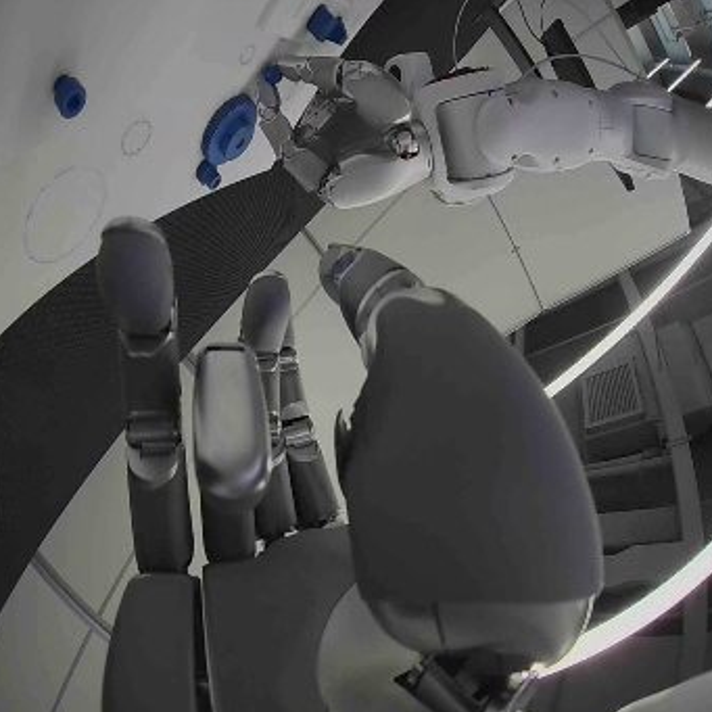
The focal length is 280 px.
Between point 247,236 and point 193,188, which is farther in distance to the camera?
point 247,236

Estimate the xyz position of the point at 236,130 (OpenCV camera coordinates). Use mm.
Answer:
(-111, -171, 219)

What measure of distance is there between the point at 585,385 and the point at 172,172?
88.69 inches

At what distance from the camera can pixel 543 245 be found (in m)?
1.237

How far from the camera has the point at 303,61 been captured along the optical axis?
19.4 cm

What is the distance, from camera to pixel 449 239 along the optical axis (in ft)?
4.246

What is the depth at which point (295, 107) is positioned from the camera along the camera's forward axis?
0.308m

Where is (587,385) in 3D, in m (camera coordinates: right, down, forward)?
(1.610, 0.154, 1.569)

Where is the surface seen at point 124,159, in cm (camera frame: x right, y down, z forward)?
(-16.6, -11.5, 14.3)

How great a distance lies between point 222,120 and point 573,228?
163.4 centimetres

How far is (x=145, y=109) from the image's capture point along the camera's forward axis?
0.129 meters

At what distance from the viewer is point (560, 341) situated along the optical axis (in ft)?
6.402

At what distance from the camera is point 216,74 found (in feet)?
0.524

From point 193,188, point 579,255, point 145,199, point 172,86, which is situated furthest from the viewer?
point 579,255

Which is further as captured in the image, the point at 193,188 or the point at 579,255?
the point at 579,255

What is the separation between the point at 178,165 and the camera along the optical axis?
0.683ft

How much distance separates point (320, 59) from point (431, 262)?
1.212m

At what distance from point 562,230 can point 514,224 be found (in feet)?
0.933

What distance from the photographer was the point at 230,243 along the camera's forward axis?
53.2cm

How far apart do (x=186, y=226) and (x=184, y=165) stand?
0.399 feet

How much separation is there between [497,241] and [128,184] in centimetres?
147.9

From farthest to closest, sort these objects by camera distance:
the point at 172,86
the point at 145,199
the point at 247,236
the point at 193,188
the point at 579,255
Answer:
the point at 579,255, the point at 247,236, the point at 193,188, the point at 145,199, the point at 172,86
